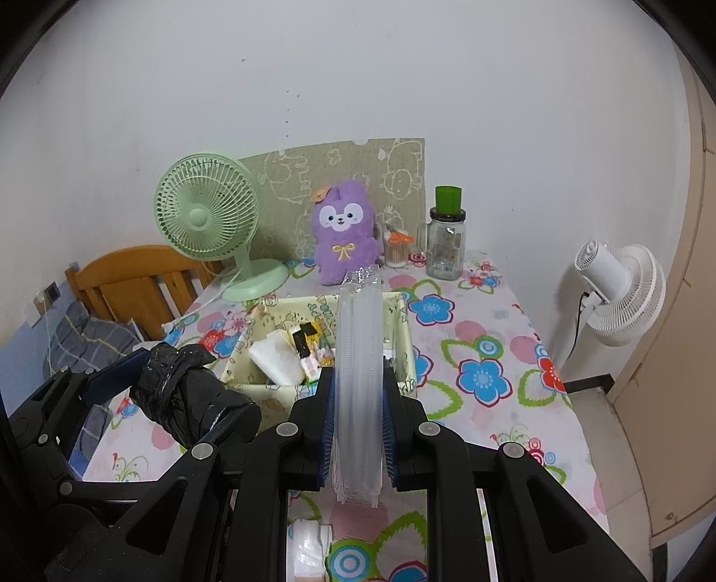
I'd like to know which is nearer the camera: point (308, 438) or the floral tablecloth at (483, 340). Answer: I'd say point (308, 438).
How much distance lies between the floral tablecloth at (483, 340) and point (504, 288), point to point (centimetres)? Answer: ~17.7 cm
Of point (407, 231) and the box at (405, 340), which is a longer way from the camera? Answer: Point (407, 231) lies farther out.
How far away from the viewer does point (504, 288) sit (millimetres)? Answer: 506 mm or so.
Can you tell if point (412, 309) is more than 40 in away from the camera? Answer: no
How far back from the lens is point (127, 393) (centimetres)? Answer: 35.1 cm.
